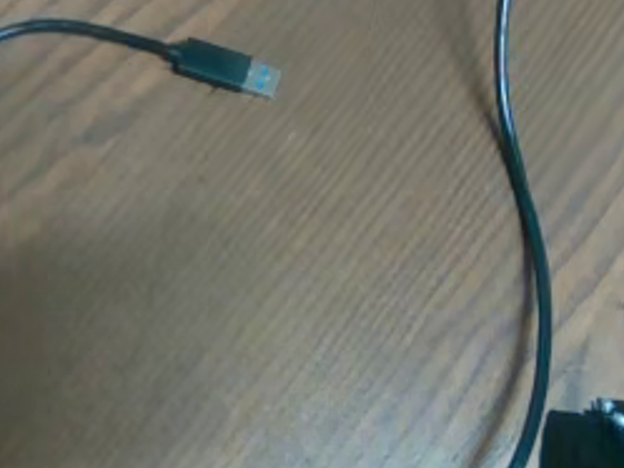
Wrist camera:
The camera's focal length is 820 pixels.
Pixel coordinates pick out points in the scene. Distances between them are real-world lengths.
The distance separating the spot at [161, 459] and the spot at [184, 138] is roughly 11.7 centimeters.
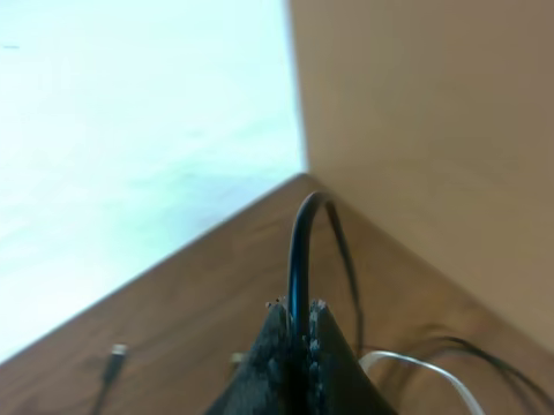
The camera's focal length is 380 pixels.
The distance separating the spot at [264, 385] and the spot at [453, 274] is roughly 44.6 centimeters.
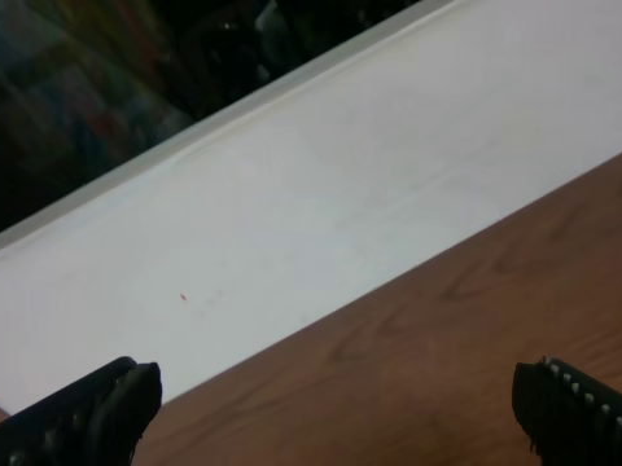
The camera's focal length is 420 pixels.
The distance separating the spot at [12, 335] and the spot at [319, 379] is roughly 46.7 centimeters.
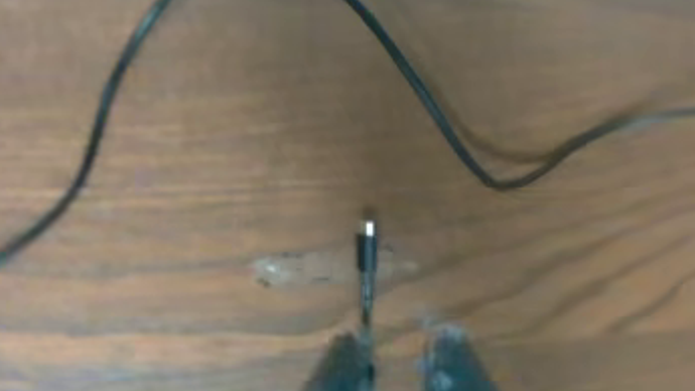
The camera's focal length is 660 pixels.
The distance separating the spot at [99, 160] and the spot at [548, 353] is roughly 24.6 centimeters.
